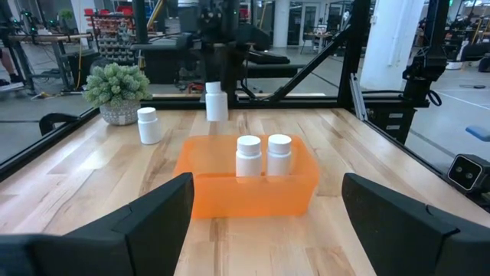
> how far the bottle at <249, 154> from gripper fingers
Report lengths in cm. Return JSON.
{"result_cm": 25.7}
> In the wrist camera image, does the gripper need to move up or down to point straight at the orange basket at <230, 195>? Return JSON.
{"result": "down"}
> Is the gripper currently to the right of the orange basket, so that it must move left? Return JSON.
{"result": true}
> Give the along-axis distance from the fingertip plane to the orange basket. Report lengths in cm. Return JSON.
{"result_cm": 18.6}
